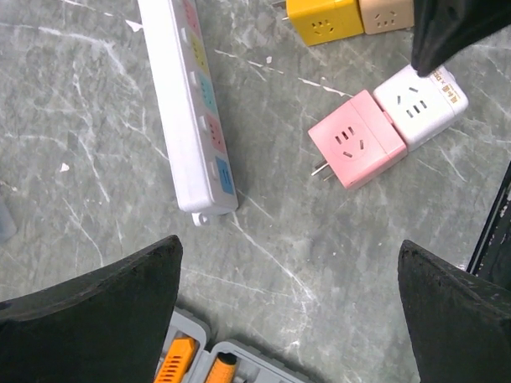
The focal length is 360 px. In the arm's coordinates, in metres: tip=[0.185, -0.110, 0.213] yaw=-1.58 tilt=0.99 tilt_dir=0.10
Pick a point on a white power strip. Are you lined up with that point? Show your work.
White power strip: pixel (202, 178)
Where the gripper would land if it went straight down: (335, 241)
Error right in the picture ≈ -0.100 m
Error up in the picture ≈ 0.051 m
Picture right, in the arm's axes = (cos(yaw), sin(yaw)) = (cos(-1.58), sin(-1.58)) = (-0.009, -1.000)
Picture up, in the arm's axes = (-sin(yaw), cos(yaw)) = (1.000, -0.009)
Move = error right × picture right + error up × picture up = -0.100 × (-0.009, -1.000) + 0.051 × (1.000, -0.009) = (0.052, 0.100) m
New position = tip + move = (0.185, -0.110) + (0.052, 0.100) = (0.237, -0.010) m
Length of the move = √(0.052² + 0.100²) = 0.113 m
Lined up (within 0.02 m)? 0.113 ≥ 0.02, so no
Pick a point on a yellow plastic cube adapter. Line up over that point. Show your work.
Yellow plastic cube adapter: pixel (326, 20)
Where the gripper would land if it went straight down: (335, 241)
Error right in the picture ≈ -0.004 m
Error up in the picture ≈ 0.199 m
Picture right, in the arm's axes = (cos(yaw), sin(yaw)) = (cos(-1.58), sin(-1.58)) = (-0.009, -1.000)
Picture up, in the arm's axes = (-sin(yaw), cos(yaw)) = (1.000, -0.009)
Move = error right × picture right + error up × picture up = -0.004 × (-0.009, -1.000) + 0.199 × (1.000, -0.009) = (0.199, 0.002) m
New position = tip + move = (0.185, -0.110) + (0.199, 0.002) = (0.384, -0.108) m
Length of the move = √(0.199² + 0.002²) = 0.199 m
Lined up already (within 0.02 m)? 0.199 ≥ 0.02, so no
